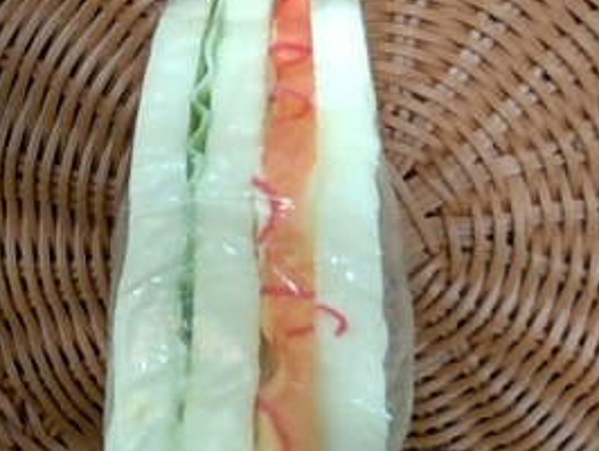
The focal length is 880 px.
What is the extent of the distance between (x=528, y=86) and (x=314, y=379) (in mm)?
112

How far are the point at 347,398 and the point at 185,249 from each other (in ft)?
0.13

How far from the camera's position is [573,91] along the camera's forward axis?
22.2cm

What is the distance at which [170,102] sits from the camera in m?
0.18

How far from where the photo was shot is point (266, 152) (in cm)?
16.7

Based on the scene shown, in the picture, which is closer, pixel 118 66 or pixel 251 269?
pixel 251 269

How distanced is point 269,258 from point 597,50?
0.11 m

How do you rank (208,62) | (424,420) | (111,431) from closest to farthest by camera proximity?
(111,431)
(208,62)
(424,420)

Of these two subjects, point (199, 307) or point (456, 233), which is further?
point (456, 233)

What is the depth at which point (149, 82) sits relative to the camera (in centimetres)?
18.3

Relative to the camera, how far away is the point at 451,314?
0.24m

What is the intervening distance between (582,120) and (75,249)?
0.14 m

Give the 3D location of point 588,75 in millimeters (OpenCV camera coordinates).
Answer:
(73, -38, 222)

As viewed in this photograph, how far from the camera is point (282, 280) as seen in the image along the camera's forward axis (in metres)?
0.15

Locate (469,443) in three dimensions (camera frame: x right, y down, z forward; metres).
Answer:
(0.047, 0.060, 0.245)

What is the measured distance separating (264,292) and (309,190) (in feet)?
0.07

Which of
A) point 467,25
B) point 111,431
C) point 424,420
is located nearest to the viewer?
point 111,431

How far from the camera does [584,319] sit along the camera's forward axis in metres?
0.24

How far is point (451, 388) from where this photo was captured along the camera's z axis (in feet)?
0.79

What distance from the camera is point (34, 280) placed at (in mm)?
235

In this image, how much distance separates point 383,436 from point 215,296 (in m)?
0.04

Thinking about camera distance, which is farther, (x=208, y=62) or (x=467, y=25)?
(x=467, y=25)

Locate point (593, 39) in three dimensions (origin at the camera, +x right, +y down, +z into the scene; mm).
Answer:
(74, -47, 220)
